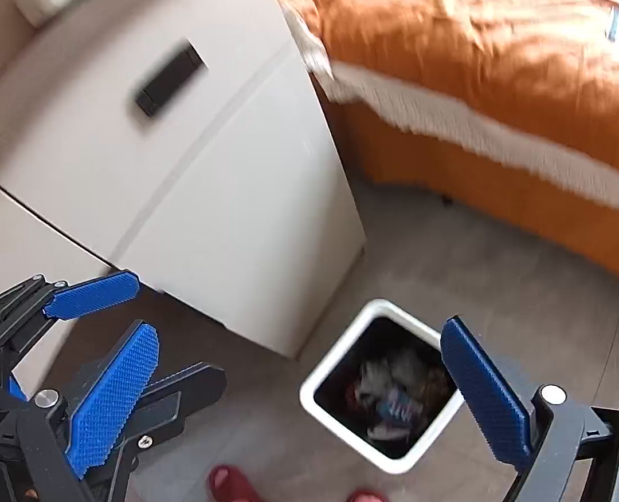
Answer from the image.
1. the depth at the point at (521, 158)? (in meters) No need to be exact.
Close to 0.49 m.
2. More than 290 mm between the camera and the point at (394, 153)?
Yes.
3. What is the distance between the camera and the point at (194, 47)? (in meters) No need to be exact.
I'd estimate 0.27 m.
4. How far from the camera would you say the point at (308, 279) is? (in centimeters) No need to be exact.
It's roughly 65 cm from the lens.
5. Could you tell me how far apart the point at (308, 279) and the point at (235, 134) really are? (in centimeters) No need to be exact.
35 cm
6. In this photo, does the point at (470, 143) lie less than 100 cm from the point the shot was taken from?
Yes.
